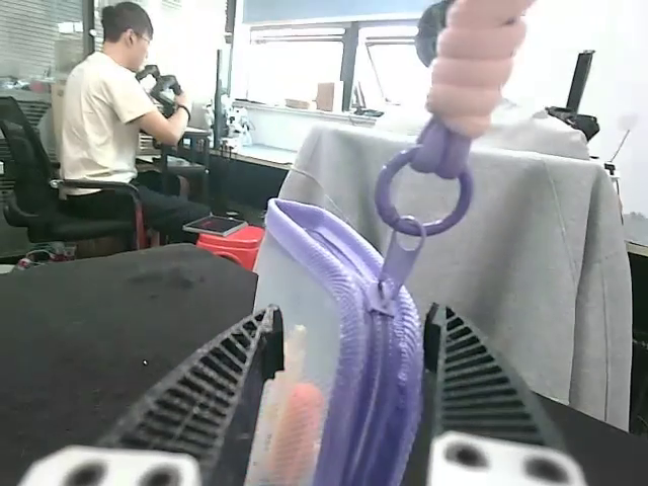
depth reading for pixel (77, 384) - 0.385 meters
camera depth of the black counter at (91, 335) - 0.454 meters
estimated depth of pixel (157, 222) - 1.878 meters
distance from camera to pixel (32, 218) - 1.916 meters
pixel (491, 173) observed depth - 0.612 meters
depth to pixel (76, 233) - 1.914 meters
pixel (66, 409) camera range - 0.355 meters
